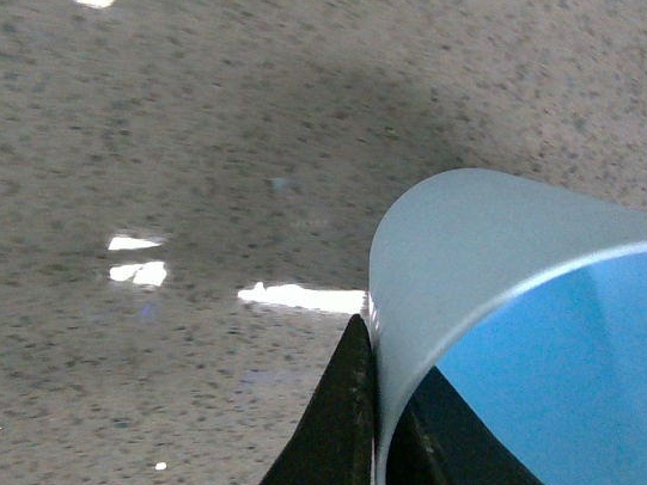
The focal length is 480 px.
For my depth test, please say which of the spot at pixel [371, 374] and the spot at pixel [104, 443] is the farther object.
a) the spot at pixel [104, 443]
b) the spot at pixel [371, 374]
a
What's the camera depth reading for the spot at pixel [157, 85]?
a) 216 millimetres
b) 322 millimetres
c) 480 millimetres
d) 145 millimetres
d
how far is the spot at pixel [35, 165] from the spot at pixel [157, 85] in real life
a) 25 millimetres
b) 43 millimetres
b
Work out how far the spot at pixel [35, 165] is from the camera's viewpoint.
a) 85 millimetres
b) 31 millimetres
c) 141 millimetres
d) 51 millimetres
c
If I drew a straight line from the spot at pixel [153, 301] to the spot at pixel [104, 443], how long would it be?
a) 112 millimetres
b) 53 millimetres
b
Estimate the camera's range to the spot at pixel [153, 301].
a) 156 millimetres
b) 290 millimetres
a
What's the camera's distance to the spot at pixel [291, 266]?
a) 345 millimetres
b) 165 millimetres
b
